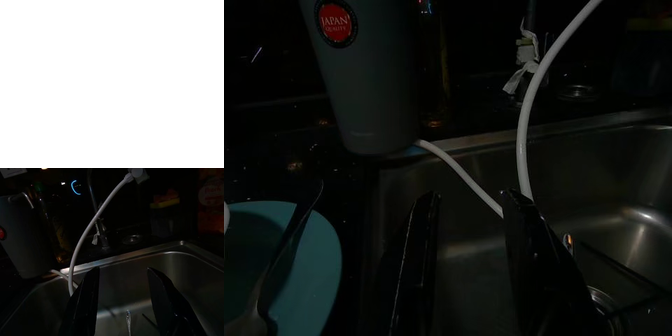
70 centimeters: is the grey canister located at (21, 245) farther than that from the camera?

No

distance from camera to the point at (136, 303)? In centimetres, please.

49.1 centimeters

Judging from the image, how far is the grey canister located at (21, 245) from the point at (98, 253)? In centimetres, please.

22.3 centimeters

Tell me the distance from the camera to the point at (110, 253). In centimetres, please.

46.1 centimeters

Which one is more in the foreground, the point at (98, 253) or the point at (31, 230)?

The point at (31, 230)

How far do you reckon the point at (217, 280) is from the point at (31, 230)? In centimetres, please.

48.1 centimeters

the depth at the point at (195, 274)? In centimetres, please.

38.3 centimeters

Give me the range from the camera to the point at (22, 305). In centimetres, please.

36.2 centimeters

